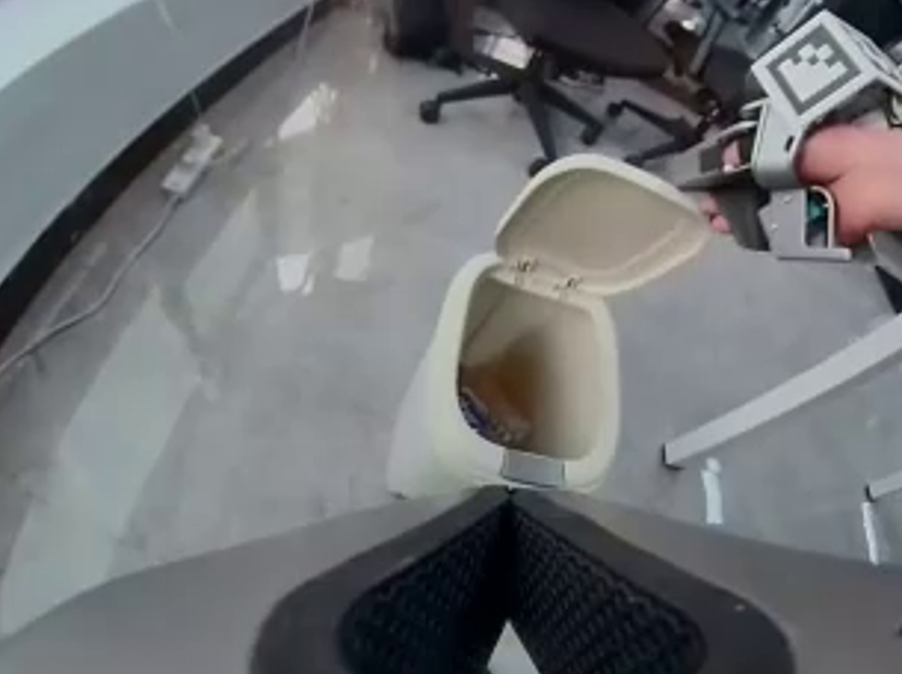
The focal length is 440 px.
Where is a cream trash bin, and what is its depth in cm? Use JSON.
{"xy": [507, 326], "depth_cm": 63.9}
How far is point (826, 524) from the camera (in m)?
0.993
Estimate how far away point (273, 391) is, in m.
0.706
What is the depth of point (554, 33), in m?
0.987
